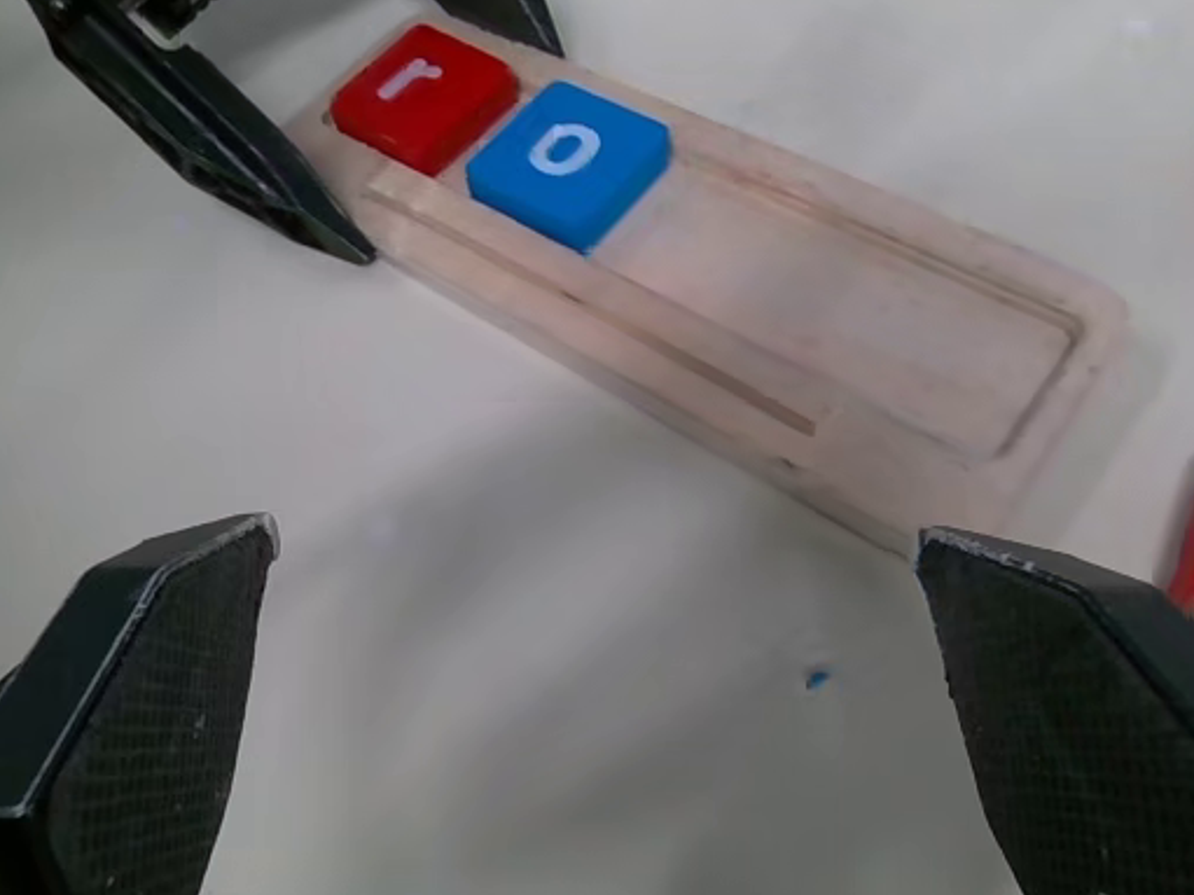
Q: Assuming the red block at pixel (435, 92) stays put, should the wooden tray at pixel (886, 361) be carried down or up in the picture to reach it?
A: Up.
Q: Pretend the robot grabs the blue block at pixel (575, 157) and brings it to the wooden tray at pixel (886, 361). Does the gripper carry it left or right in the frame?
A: Right.
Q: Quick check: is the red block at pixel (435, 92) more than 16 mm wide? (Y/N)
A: Y.
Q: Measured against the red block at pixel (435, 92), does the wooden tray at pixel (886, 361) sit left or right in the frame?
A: Right.
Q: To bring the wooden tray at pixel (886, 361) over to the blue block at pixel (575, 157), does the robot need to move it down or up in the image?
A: Up.
